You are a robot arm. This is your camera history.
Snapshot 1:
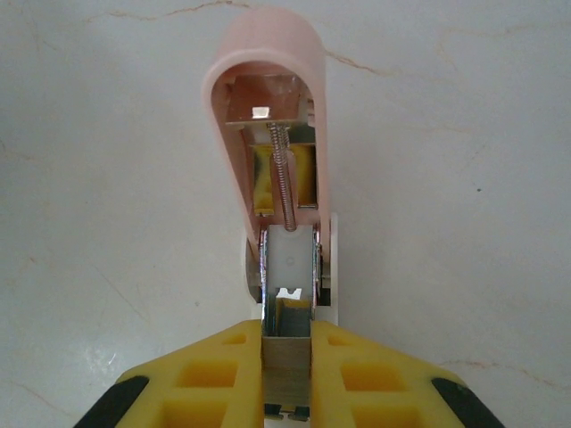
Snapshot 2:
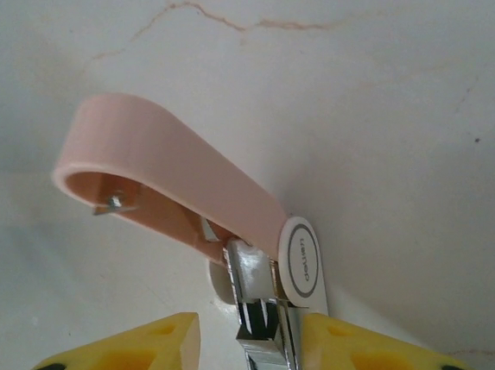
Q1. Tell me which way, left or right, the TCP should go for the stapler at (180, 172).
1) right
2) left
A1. 2)

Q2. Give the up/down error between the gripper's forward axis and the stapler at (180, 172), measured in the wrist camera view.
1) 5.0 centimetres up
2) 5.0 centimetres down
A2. 1)

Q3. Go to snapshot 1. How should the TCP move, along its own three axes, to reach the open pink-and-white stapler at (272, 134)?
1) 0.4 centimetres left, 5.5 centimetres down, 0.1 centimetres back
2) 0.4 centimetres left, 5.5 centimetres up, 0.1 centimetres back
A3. 2)

